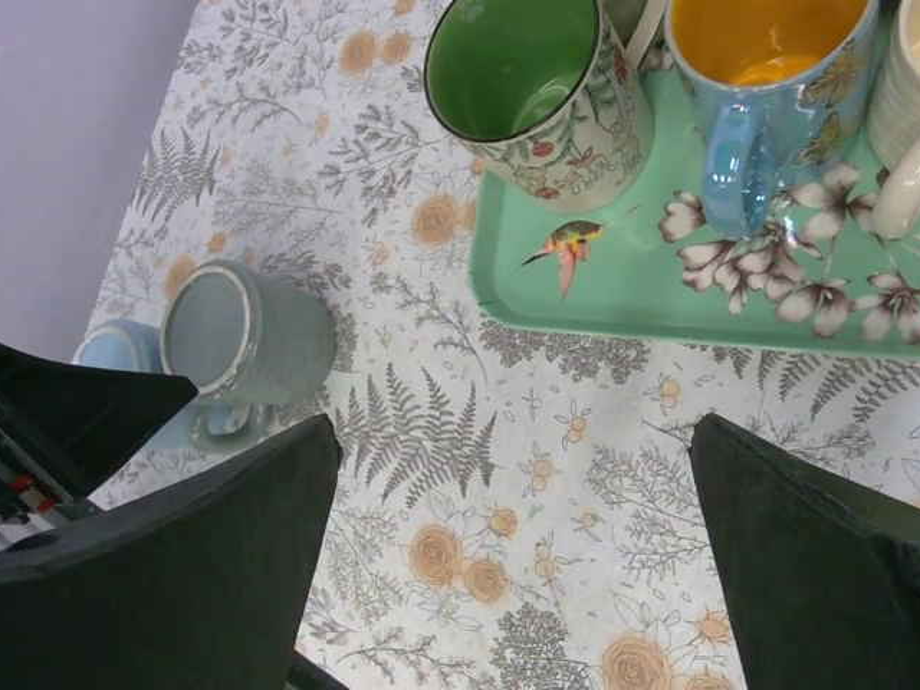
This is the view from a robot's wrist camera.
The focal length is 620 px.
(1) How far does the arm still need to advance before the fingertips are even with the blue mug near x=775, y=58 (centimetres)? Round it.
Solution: That'd be 27 centimetres.
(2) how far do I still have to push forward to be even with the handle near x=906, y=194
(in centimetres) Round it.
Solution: About 14 centimetres.
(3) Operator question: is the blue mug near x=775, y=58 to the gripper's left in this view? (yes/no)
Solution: No
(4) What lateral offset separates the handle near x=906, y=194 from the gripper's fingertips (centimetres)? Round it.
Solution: Best guess: 17 centimetres right.
